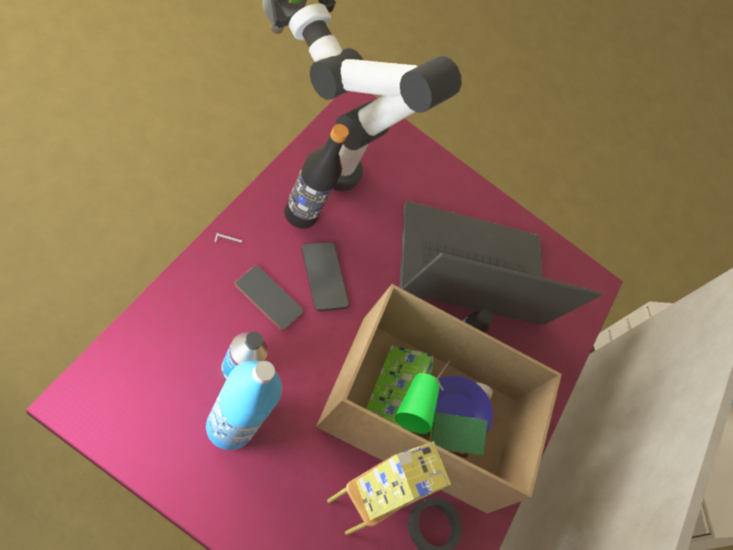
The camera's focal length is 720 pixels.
Input: I want to know how far the bottle at (316, 181) is from the camera. (Unit: m) Answer in a sentence.
Output: From where the picture was taken, the bottle at (316, 181) is about 1.42 metres away.
Input: Depth of the surface at (454, 512) from the viewer? (Unit: m) Answer in a sentence.
Output: The distance from the camera to the surface at (454, 512) is 1.37 metres.
Input: i need the depth for the phone at (324, 276)
(Unit: m) Answer in a sentence.
Output: The phone at (324, 276) appears at a camera distance of 1.53 metres.
Input: Give an estimate of the distance between the cup at (419, 404) and the phone at (324, 276). (Unit: m) Answer in a sentence.
Output: A straight line from the cup at (419, 404) to the phone at (324, 276) would be 0.37 metres long.
Input: What's the distance to the cup at (419, 404) from the camera position? (Unit: m) Answer in a sentence.
Output: Seen from the camera, the cup at (419, 404) lies at a depth of 1.32 metres.
Input: the depth at the surface at (415, 271)? (Unit: m) Answer in a sentence.
Output: Seen from the camera, the surface at (415, 271) lies at a depth of 1.61 metres.
